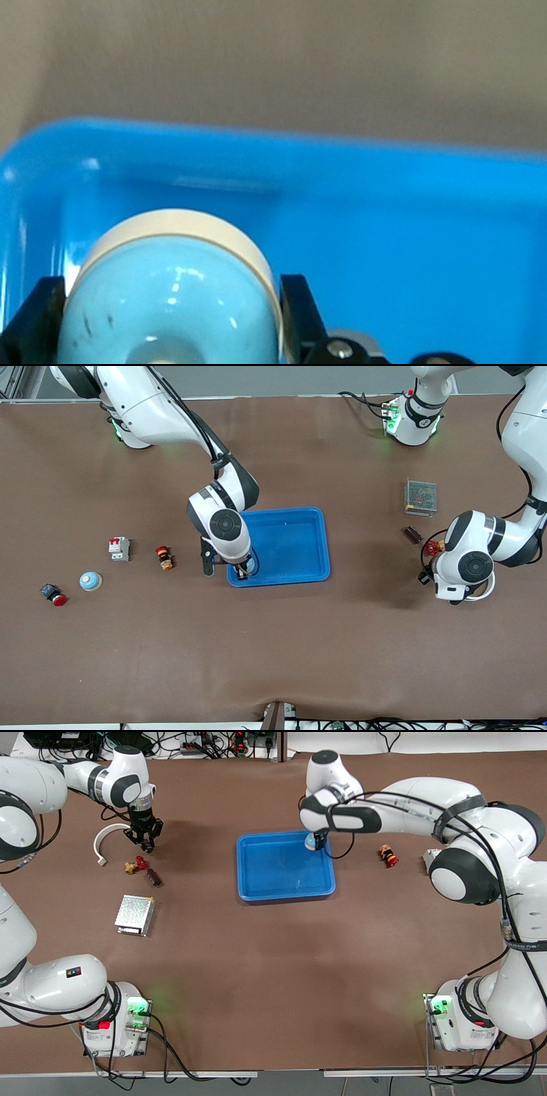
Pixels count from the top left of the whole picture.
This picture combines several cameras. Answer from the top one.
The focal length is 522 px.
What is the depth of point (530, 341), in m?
0.219
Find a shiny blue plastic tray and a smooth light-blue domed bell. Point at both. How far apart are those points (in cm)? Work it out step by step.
Shiny blue plastic tray: at (418, 186), depth ≈ 18.1 cm
Smooth light-blue domed bell: at (171, 320), depth ≈ 12.3 cm
Offset across the image ≈ 8.5 cm
Depth offset = 18.1 - 12.3 = 5.8 cm
Straight-line distance = √(offset across the image² + depth offset²) = √(8.5² + 5.8²) = 10.3 cm
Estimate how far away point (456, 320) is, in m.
0.216
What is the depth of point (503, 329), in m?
0.218
